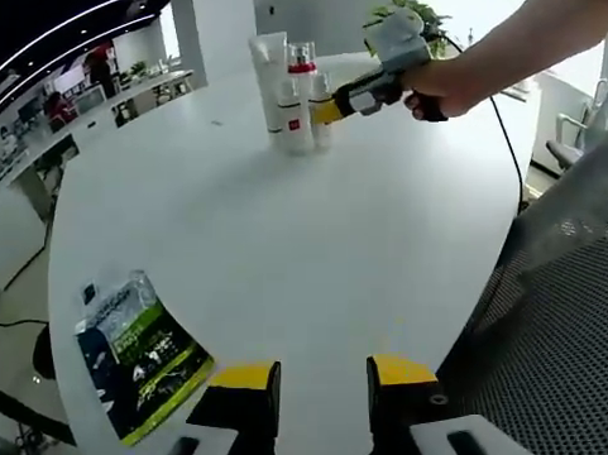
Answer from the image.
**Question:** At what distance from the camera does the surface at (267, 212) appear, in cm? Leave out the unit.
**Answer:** 30.3

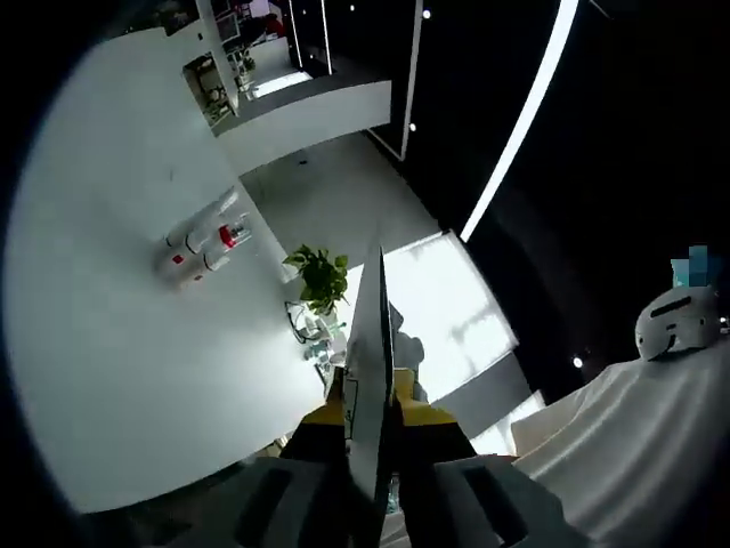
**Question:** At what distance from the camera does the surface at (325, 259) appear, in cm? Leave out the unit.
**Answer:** 124.1

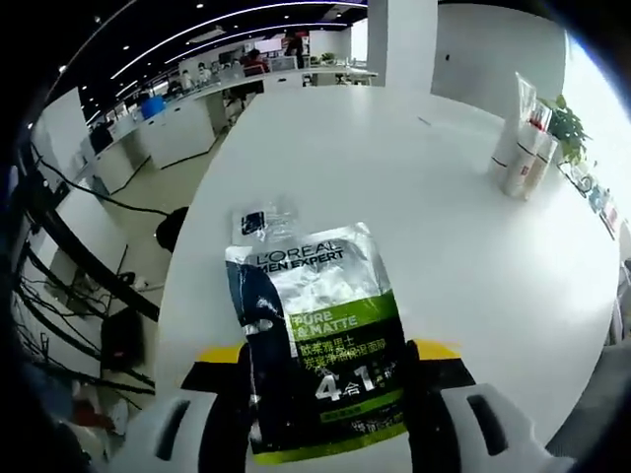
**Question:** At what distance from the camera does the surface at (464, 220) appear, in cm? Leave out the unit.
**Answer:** 18.2

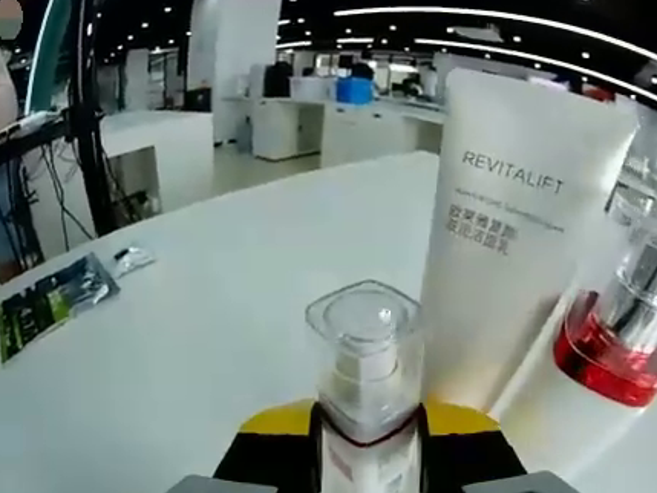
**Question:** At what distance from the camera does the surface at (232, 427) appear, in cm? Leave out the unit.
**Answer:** 16.6

